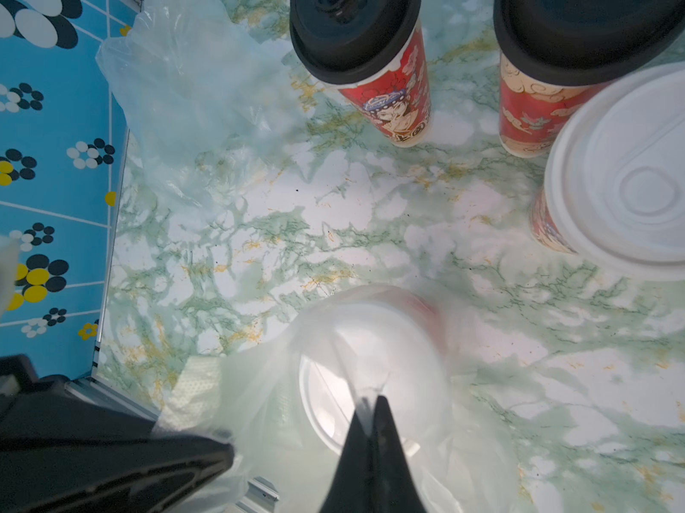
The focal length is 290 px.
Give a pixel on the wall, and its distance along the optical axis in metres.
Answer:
(23, 133), 0.480 metres

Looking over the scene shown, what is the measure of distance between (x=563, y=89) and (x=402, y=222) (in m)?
0.192

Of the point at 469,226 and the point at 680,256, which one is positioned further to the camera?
the point at 469,226

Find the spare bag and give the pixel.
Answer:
[193,88]

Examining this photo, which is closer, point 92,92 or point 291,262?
point 291,262

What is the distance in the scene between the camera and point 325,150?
0.368 m

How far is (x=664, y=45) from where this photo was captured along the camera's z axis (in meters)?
0.120

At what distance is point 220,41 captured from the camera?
1.451 feet

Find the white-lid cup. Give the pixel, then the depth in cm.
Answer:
(654, 178), 11.3 cm

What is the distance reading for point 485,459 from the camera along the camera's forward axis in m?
0.289

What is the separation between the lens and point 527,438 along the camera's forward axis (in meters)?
0.275

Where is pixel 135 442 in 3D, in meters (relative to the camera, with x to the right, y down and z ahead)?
(-0.083, 0.070, 0.123)

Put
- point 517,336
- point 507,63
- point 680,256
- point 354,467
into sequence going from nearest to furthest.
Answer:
point 354,467 < point 680,256 < point 507,63 < point 517,336

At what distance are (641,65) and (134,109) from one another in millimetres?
655

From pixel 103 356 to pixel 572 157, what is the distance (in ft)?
2.289

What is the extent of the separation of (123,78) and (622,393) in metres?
0.794

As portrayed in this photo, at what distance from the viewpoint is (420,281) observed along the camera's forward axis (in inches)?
12.52

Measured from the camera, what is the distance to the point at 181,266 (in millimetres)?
465

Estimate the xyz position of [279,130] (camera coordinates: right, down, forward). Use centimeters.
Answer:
(-8.4, -16.3, 39.7)

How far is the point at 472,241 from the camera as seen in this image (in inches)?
11.71
